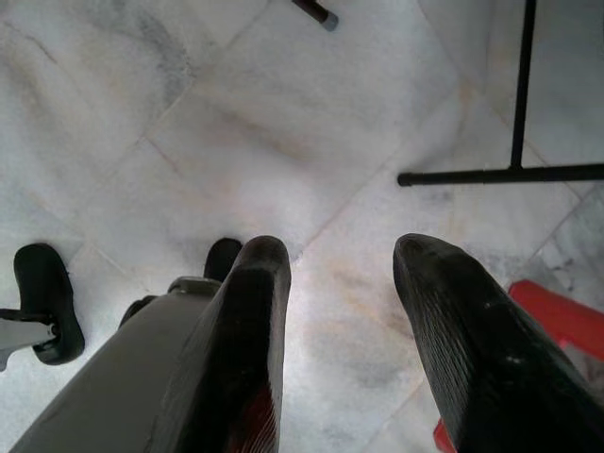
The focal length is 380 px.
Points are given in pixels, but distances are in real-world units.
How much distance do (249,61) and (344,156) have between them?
217 millimetres

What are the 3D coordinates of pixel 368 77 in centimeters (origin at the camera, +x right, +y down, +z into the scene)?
(10.9, -24.0, 63.1)

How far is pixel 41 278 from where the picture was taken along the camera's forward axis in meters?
0.57

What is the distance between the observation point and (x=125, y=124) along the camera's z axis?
599mm

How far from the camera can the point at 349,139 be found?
634 mm

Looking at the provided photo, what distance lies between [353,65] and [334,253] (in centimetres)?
31.4

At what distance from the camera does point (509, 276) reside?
0.68 m

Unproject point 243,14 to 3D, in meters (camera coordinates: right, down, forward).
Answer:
(-0.096, -0.332, 0.605)

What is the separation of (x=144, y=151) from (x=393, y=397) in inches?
23.29

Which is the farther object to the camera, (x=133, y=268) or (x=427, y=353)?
(x=133, y=268)

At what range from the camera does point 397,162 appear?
0.65 m

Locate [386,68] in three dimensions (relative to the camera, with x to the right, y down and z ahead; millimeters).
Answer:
(139, -257, 633)

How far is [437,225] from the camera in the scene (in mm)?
658

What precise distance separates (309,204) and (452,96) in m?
0.31

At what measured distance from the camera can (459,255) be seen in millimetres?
77

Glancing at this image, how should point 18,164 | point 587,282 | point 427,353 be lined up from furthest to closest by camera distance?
point 587,282 → point 18,164 → point 427,353

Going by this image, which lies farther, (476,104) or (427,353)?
(476,104)

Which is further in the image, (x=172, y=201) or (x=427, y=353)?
(x=172, y=201)

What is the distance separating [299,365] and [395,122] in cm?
44.5

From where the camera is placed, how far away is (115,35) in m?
0.59

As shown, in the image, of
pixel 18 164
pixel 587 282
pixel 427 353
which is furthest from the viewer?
pixel 587 282

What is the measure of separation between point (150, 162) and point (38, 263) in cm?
22.7

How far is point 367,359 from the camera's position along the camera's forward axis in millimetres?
658
